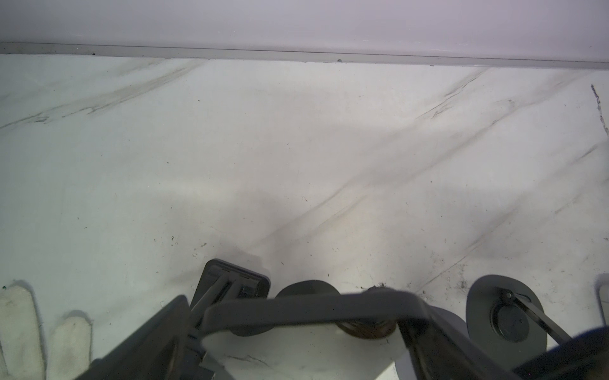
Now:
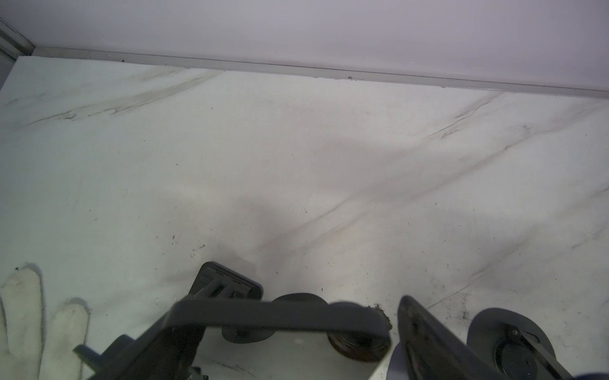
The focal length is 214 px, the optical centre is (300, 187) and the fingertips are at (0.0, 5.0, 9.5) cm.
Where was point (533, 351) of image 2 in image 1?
[526, 309]
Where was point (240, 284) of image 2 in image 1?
[247, 278]
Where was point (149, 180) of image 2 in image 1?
[140, 182]
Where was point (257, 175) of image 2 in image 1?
[253, 167]
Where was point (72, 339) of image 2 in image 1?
[76, 352]
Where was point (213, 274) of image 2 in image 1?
[219, 271]
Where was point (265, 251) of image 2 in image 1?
[268, 243]
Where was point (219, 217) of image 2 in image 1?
[218, 213]
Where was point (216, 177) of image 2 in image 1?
[211, 173]
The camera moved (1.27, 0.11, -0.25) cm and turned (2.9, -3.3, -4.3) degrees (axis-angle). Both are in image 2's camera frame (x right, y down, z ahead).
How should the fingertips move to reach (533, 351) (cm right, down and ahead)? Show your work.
Same point in image 1: (526, 309)
Lens distortion: small
Corrected for the turn = (526, 309) rotated by (-2.9, 3.3, 4.3) degrees = (551, 352)
Disparity in x = 551 − 533 = 18 px
Pixels from centre = 551 − 300 = 251 px
Depth = (focal length × move right − pixels from centre × move ahead) ÷ disparity = (214 × 1.27 − 251 × (-0.25)) ÷ 18 = (271.78 − (-62.75)) ÷ 18 = 334.53 ÷ 18 = 18.6 cm
Right of the camera ≈ 20.4 cm
Down from the camera ≈ 13.4 cm
From the fingertips = (right, down, depth) − fingertips = (20.4, 13.4, 18.6) − (0.0, 5.0, 9.5) = (20.4, 8.4, 9.1) cm
Between the fingers? no
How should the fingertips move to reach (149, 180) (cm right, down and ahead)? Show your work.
Same point in image 1: (140, 182)
Lens distortion: small, but non-square pixels can throw off triangulation
Depth by eye ≈ 25.8 cm
Right of the camera = (x − centre x) × depth ÷ focal length = (149 − 300) × 25.8 ÷ 214 = -18.2 cm
Down from the camera = (y − centre y) × depth ÷ focal length = (180 − 187) × 25.8 ÷ 214 = -0.8 cm
From the fingertips = (right, down, depth) − fingertips = (-18.2, -0.8, 25.8) − (0.0, 5.0, 9.5) = (-18.2, -5.8, 16.3) cm
Between the fingers? no
